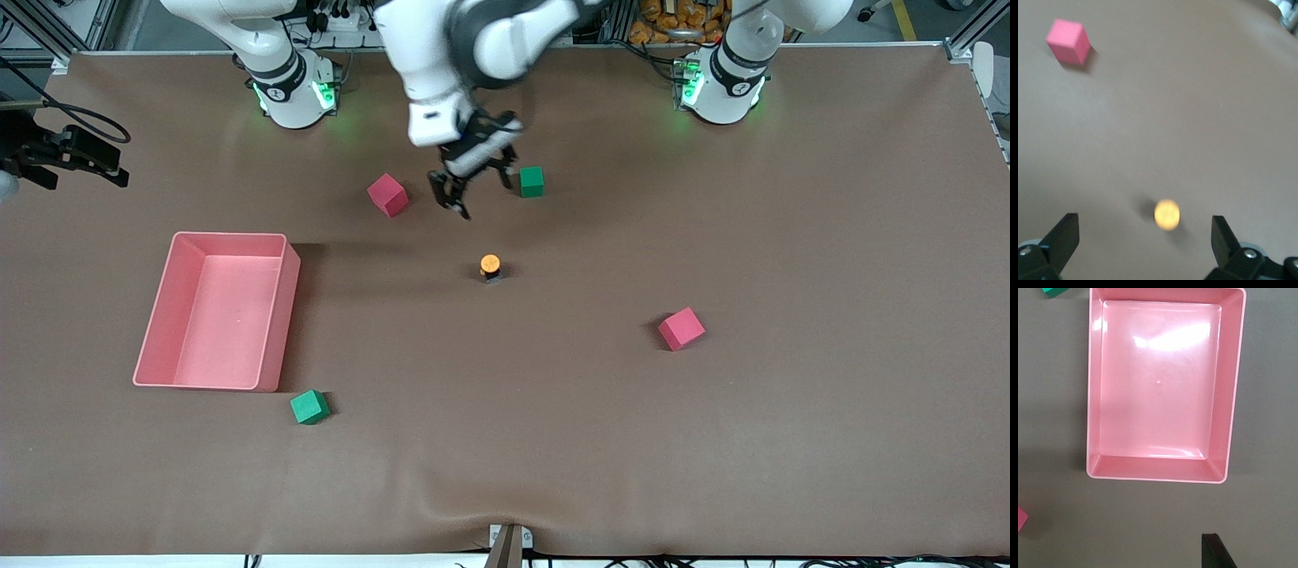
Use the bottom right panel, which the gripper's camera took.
Sideways move to line up with the tray located at (1158, 470), please. Report lengths in inches. Answer in JSON. Count right as positive.
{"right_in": 2.6}
How much does the wrist need to advance for the fingertips to be even with the tray located at (1158, 470)? Report lengths in inches. Answer in JSON.
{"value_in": 16.1}
